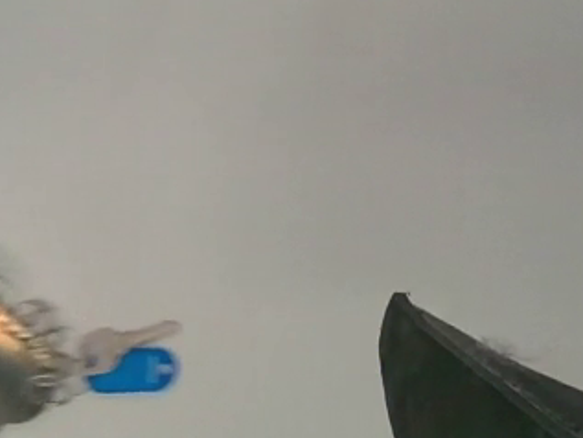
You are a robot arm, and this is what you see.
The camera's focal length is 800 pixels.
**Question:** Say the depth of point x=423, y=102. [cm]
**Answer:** about 43.0 cm

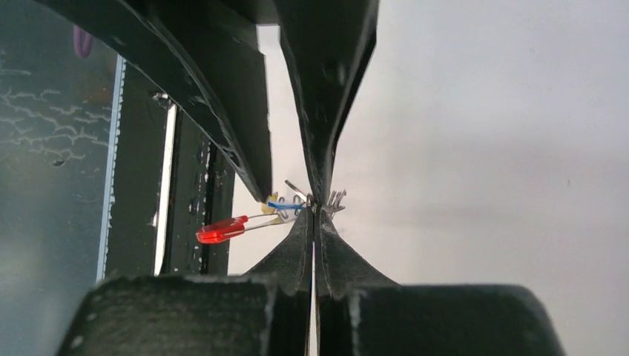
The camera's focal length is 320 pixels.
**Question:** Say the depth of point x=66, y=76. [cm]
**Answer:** about 40.9 cm

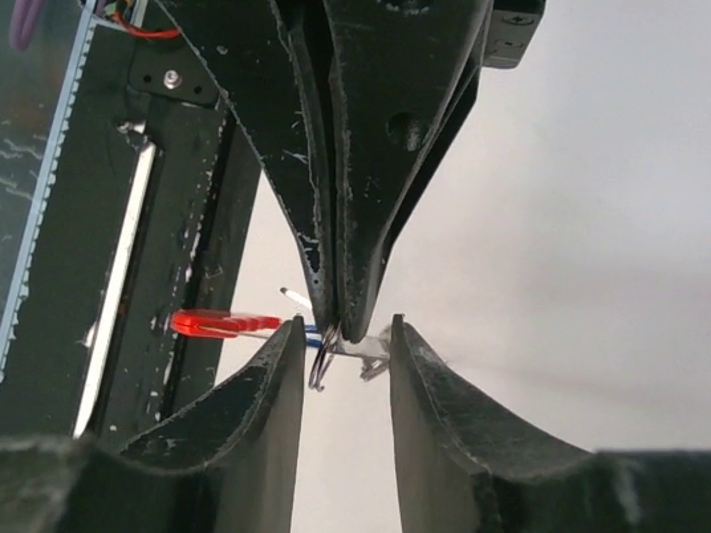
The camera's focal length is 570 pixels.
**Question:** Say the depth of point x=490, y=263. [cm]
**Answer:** about 48.4 cm

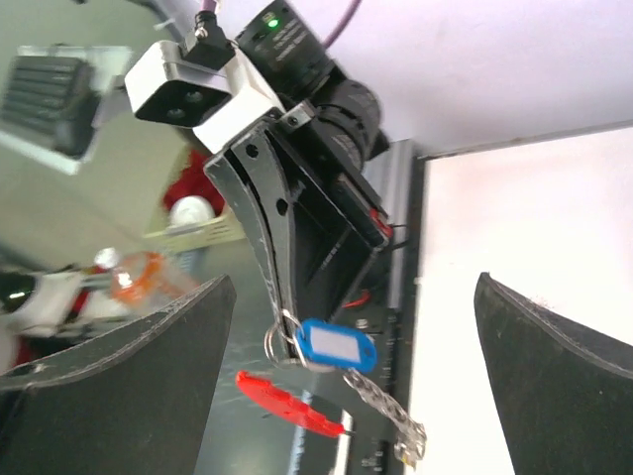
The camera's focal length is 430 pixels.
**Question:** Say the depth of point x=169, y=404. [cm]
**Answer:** about 10.2 cm

